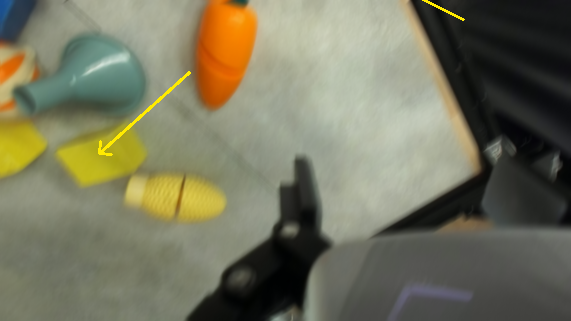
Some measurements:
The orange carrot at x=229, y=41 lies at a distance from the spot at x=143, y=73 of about 3 inches.
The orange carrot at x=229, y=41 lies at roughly 7 inches from the camera.
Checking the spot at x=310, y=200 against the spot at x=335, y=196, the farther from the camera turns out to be the spot at x=335, y=196.
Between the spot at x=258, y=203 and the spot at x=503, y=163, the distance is 8 inches.
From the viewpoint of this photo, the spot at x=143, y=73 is 9 inches away.
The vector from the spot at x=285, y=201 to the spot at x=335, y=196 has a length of 8 inches.
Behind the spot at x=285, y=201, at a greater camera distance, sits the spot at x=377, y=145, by 6 inches.
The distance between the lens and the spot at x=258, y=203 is 12 inches.
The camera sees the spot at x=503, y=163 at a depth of 6 inches.
